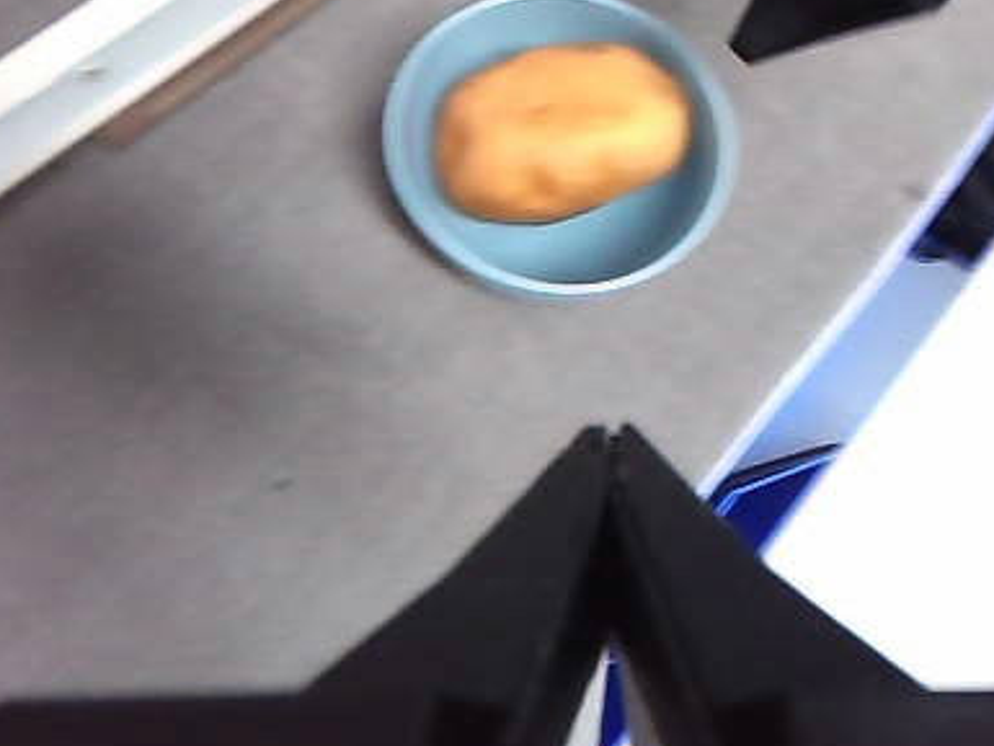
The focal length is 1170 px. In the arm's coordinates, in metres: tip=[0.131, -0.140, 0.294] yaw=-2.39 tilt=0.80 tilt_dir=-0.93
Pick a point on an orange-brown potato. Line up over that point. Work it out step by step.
Orange-brown potato: pixel (558, 132)
Going straight down, the gripper lands at: (522, 698)
Error right in the image ~ 0.006 m
Error up in the image ~ 0.181 m
Image right, in the arm's axes = (cos(yaw), sin(yaw)) = (cos(-2.39), sin(-2.39)) = (-0.731, -0.683)
Image up, in the arm's axes = (-sin(yaw), cos(yaw)) = (0.683, -0.731)
Move = error right * image right + error up * image up = 0.006 * (-0.731, -0.683) + 0.181 * (0.683, -0.731) = (0.119, -0.136) m
Target = tip + move = (0.131, -0.140) + (0.119, -0.136) = (0.250, -0.276) m
Length of the move = sqrt(0.119**2 + (-0.136)**2) = 0.181 m
Lined up already (within 0.02 m)? 0.181 >= 0.02, so no
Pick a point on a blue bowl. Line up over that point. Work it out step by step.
Blue bowl: pixel (540, 267)
Going straight down, the gripper lands at: (522, 698)
Error right in the image ~ 0.003 m
Error up in the image ~ 0.150 m
Image right, in the arm's axes = (cos(yaw), sin(yaw)) = (cos(-2.39), sin(-2.39)) = (-0.731, -0.683)
Image up, in the arm's axes = (-sin(yaw), cos(yaw)) = (0.683, -0.731)
Move = error right * image right + error up * image up = 0.003 * (-0.731, -0.683) + 0.150 * (0.683, -0.731) = (0.100, -0.112) m
Target = tip + move = (0.131, -0.140) + (0.100, -0.112) = (0.231, -0.252) m
Length of the move = sqrt(0.100**2 + (-0.112)**2) = 0.150 m
Lined up already (within 0.02 m)? 0.150 >= 0.02, so no
